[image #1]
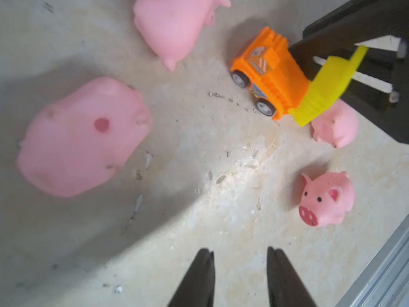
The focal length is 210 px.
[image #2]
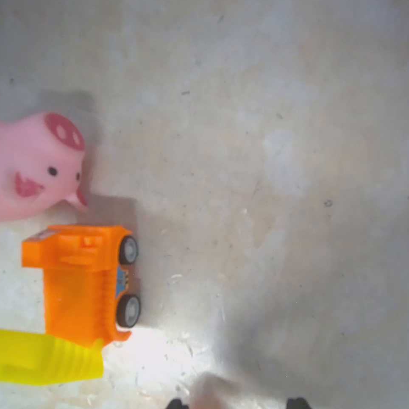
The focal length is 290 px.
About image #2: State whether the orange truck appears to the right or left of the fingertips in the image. left
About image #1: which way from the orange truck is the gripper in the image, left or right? left
